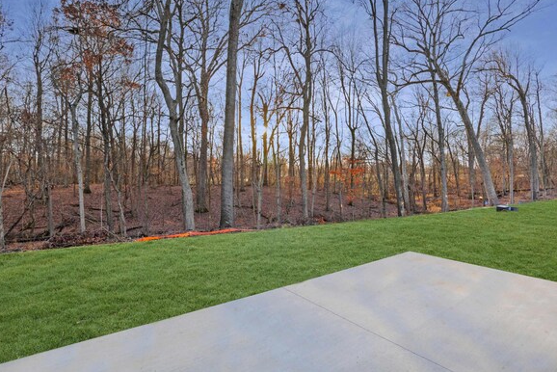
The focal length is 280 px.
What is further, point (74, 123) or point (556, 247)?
point (74, 123)

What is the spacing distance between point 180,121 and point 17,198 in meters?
8.89

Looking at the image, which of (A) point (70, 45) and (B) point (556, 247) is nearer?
(B) point (556, 247)

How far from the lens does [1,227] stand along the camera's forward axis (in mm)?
6776

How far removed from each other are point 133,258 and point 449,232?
470cm

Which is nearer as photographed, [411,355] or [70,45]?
[411,355]

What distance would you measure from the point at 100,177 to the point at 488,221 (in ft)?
69.7

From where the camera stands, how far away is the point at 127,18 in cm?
756

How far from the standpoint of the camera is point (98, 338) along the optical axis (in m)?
1.67

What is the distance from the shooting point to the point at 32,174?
940 cm

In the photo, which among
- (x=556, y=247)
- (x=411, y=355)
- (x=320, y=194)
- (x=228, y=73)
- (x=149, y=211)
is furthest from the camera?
(x=320, y=194)

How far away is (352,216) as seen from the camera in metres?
15.8

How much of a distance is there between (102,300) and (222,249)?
1691 millimetres

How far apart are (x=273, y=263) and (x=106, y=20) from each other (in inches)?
343

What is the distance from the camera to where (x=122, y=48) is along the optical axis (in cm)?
878

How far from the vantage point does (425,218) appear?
6.05 m

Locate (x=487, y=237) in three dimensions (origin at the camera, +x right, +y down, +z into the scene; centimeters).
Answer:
(311, 77, 424)

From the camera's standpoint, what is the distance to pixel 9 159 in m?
9.12

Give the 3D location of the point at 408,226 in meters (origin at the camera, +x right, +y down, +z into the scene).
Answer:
(2.29, 0.72, 4.99)

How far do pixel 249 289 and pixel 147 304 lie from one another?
2.71 ft

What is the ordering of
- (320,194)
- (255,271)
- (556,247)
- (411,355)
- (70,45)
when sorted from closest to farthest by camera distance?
(411,355) < (255,271) < (556,247) < (70,45) < (320,194)

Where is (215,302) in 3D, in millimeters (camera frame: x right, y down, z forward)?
(-509, 929, 2228)

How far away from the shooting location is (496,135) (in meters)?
20.7
